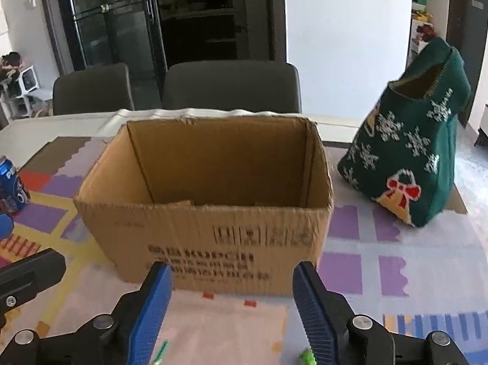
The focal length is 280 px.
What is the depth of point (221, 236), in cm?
23.1
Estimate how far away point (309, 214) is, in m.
0.201
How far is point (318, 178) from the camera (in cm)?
26.7
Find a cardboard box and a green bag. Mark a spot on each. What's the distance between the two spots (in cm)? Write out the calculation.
Cardboard box: pixel (226, 199), depth ~ 40.2 cm
Green bag: pixel (400, 158), depth ~ 31.7 cm
Difference across the image ~ 23.0 cm
Depth difference = 40.2 - 31.7 = 8.5 cm
Distance = sqrt(difference across the image**2 + depth difference**2) = sqrt(23.0**2 + 8.5**2) = 24.5 cm
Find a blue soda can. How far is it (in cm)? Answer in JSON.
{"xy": [4, 178], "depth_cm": 40.3}
